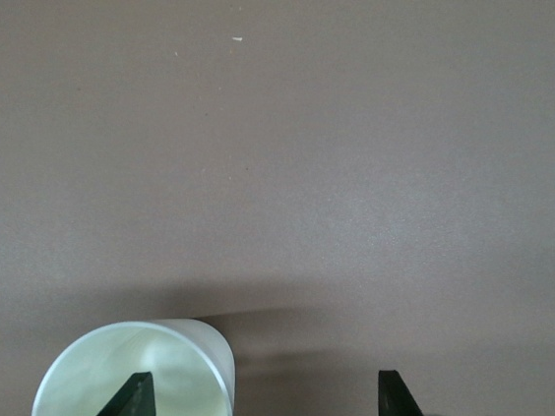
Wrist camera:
Measured against the claw, the white cup lies left.
The axial distance from the jaws to the white cup is 5 centimeters.
